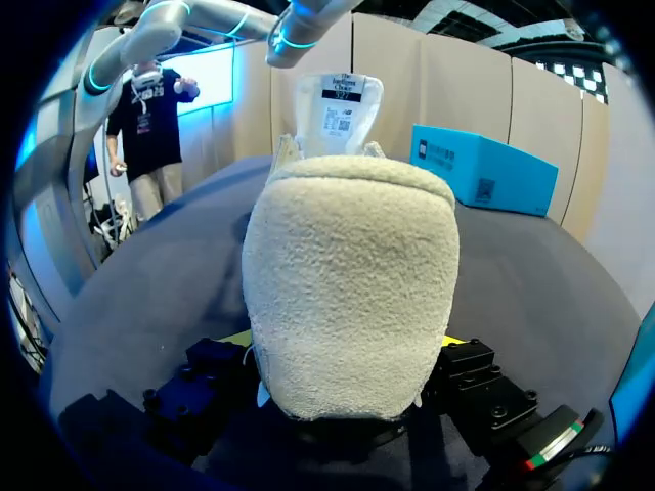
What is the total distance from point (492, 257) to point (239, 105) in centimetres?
212.8

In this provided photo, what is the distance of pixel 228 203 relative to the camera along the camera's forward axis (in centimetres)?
35.0

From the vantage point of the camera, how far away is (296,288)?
51 millimetres

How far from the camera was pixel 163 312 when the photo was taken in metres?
0.141

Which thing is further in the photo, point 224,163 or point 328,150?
point 224,163

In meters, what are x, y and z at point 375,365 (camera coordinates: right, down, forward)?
(0.009, 0.032, 0.053)

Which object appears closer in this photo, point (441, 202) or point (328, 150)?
point (441, 202)

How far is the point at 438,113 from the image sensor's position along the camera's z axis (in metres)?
1.394

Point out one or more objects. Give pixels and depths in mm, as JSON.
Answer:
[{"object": "tongue", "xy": [338, 102], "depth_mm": 152}, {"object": "white shoe", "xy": [353, 277], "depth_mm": 49}]

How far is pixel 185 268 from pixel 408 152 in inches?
71.67

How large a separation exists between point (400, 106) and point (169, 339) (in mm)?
1855

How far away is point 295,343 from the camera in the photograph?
5.3 cm

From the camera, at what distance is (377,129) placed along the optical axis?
1.465 meters

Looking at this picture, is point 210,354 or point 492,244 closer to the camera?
point 210,354

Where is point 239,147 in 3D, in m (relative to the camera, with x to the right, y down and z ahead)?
(-0.953, -0.971, 1.684)

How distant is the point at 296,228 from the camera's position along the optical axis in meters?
0.048

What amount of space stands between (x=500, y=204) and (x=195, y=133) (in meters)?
2.279

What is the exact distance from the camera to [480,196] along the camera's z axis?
1.134 feet
